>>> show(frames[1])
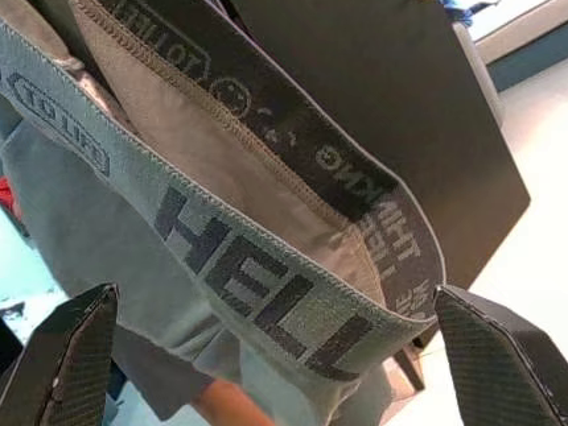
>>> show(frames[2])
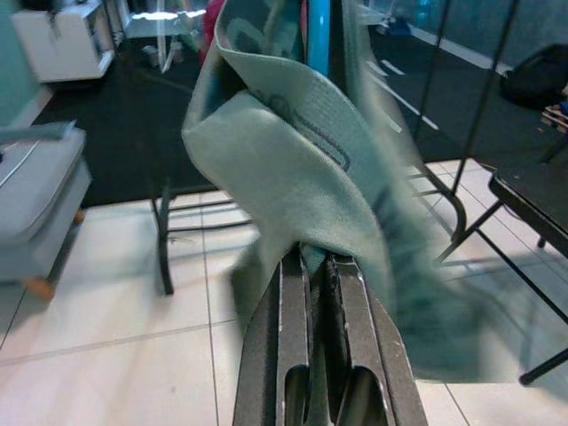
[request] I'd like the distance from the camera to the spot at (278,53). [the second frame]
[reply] 0.121 m
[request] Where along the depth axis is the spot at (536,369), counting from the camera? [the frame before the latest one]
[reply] 0.083 m
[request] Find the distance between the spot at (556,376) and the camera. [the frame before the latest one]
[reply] 0.082 m
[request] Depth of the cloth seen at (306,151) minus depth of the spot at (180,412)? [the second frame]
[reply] -0.701 m
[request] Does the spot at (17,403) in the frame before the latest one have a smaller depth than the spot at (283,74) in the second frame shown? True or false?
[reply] true
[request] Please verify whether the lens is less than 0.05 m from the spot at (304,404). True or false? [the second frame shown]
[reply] false
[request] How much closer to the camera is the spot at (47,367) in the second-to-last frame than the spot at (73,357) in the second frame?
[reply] 0.803 m
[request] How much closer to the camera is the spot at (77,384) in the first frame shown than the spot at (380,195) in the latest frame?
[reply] 0.039 m
